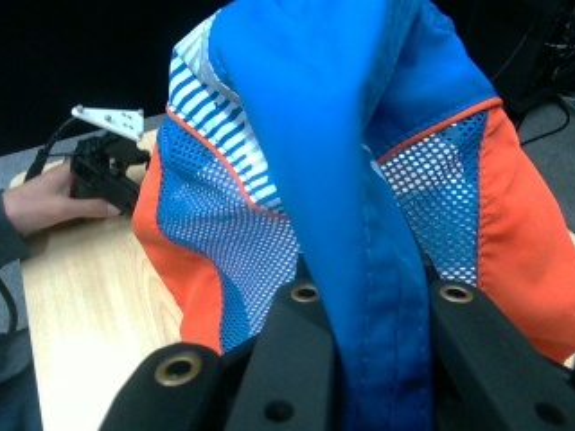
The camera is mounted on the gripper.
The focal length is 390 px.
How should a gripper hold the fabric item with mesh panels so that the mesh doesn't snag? Gently, by the solid fabric
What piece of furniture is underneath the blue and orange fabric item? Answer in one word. Table
Give me the direct distance from point x=108, y=67 to point x=457, y=309. Use cm. Round it. Number only. 159
Tell me which of point x=33, y=291 and point x=275, y=334 is more distant from the lens. point x=33, y=291
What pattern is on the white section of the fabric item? The white section has blue stripes.
Any idea how far the point @ x=335, y=180 is from point x=275, y=334? Use cm. Round it. Number only. 3
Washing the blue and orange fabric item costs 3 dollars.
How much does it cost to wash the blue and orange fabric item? 3 dollars
